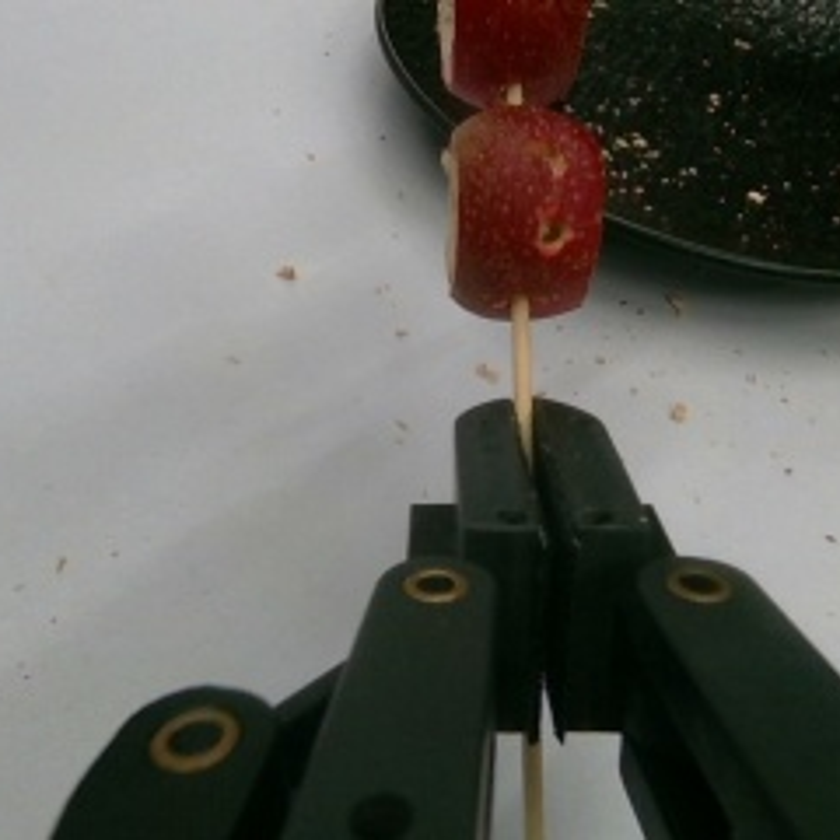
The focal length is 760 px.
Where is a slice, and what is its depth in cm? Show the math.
Pixel: (523, 162)
Endpoints: (525, 106), (525, 295)
Size in pixels = 295 - 106 = 189 px
Physical size ≈ 2.1 cm
Distance = focal length × physical size / size in pixels = 760 × 2.1 / 189 = 8.4 cm
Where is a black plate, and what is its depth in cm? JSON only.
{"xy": [827, 145], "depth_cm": 23.5}
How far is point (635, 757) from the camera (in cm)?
7.6
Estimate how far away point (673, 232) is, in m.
0.175
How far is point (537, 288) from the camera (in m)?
0.091
